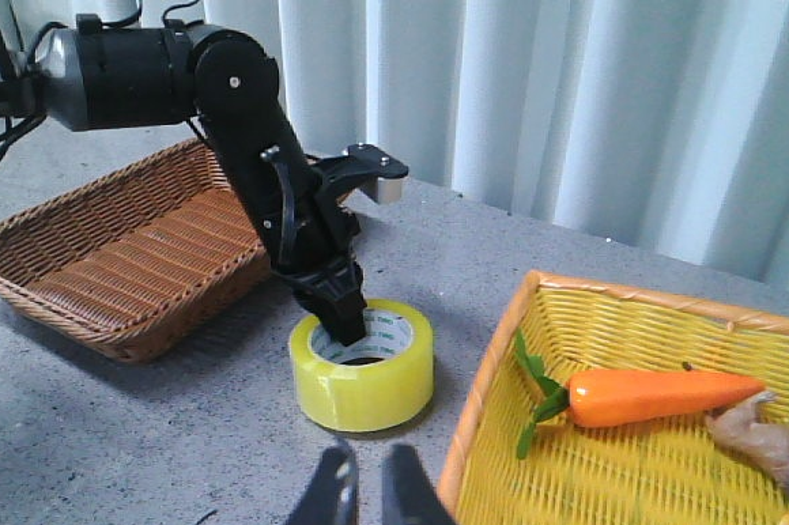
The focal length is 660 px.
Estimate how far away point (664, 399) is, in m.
0.46
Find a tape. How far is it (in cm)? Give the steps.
Pixel: (363, 386)
Endpoints: (293, 368), (432, 363)
Apparent span = sqrt((432 - 293)**2 + (368 - 363)**2) = 139 px
True span ~ 10.3 cm
Distance from the camera = focal length * true span / apparent span = 660 * 10.3 / 139 = 48.9 cm
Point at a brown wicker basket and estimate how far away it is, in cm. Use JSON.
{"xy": [136, 255], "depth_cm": 69.0}
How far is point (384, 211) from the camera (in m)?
0.78
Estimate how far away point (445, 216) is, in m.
0.77
